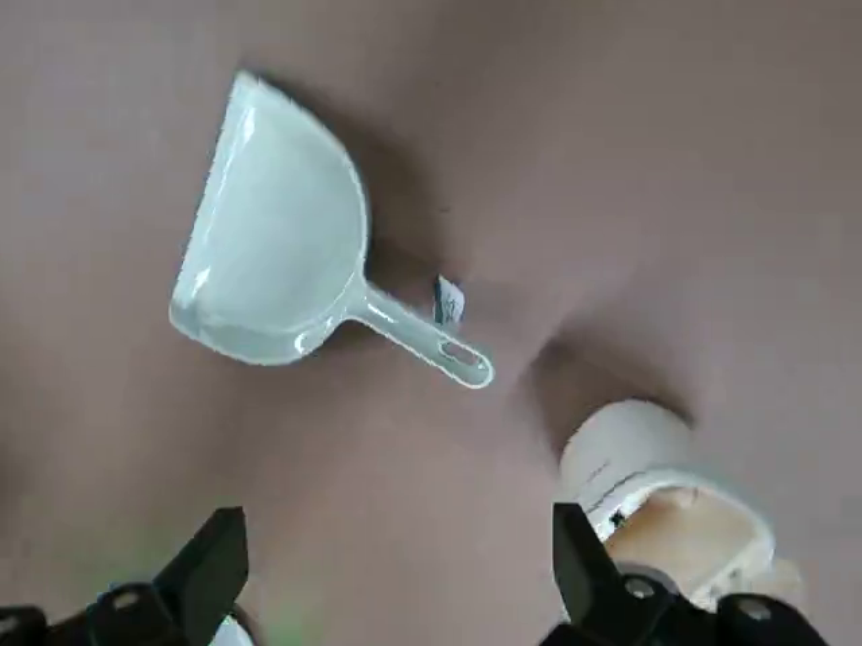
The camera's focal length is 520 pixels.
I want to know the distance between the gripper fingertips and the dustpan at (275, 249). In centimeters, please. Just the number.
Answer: 36.7
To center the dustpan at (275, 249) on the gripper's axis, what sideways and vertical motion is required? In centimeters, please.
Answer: left 13.6, up 8.6
